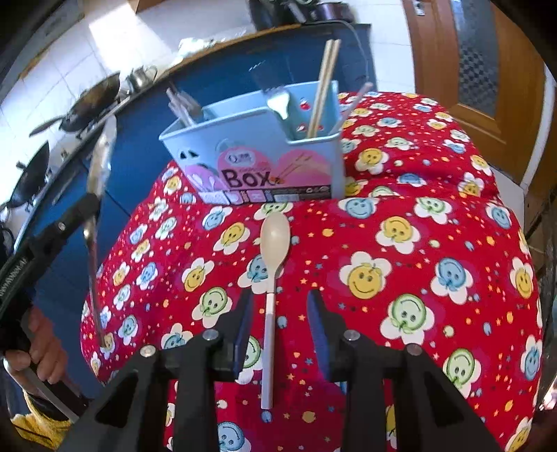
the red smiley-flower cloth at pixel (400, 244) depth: 6.1 inches.
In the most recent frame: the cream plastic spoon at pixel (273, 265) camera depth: 7.0 inches.
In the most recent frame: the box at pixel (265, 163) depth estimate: 7.5 inches.
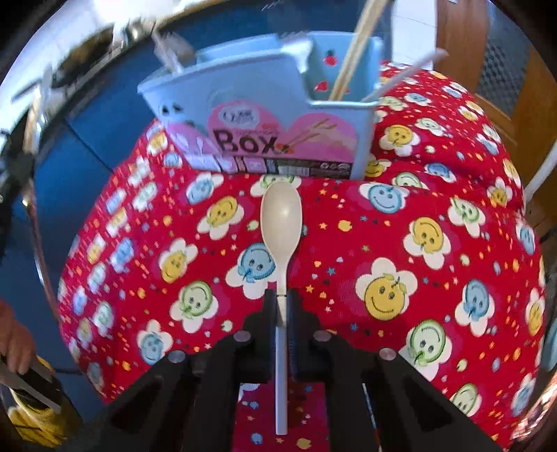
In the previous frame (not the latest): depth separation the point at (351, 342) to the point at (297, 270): 3.9 inches.
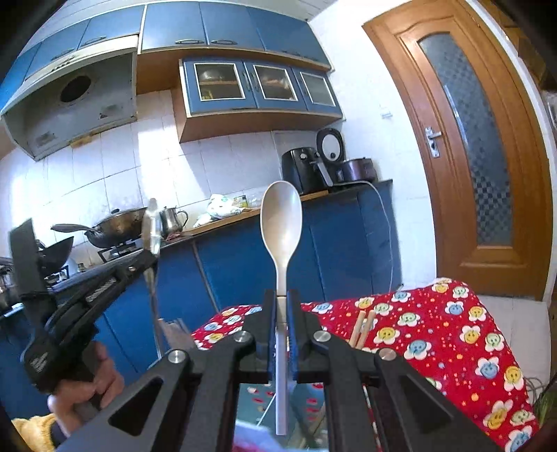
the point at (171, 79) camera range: 34.0 inches.
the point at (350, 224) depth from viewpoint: 41.0 inches.
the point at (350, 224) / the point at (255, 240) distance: 21.0 inches.
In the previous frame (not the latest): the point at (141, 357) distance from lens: 5.2 inches.
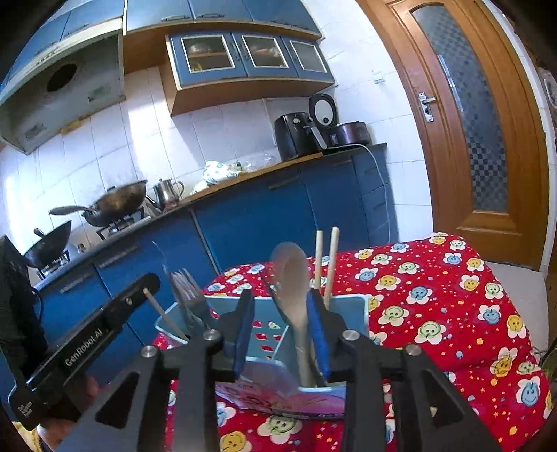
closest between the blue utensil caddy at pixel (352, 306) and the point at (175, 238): The blue utensil caddy at pixel (352, 306).
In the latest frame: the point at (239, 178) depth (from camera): 26.9 inches.
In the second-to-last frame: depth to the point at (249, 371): 2.6 inches.
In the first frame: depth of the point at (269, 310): 6.1 inches.
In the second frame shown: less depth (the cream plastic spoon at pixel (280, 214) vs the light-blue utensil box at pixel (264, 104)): The light-blue utensil box.
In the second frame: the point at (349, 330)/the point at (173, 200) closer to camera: The point at (349, 330).
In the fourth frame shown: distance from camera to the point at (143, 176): 36.7 inches.
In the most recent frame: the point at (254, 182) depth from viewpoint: 29.5 inches.
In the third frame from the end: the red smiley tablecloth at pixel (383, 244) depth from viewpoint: 5.1 inches.
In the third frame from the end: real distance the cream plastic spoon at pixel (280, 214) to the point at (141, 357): 6.6 inches.
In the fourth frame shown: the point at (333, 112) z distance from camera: 51.8 inches.
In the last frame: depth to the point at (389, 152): 47.2 inches.
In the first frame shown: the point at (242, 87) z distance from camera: 24.9 inches.
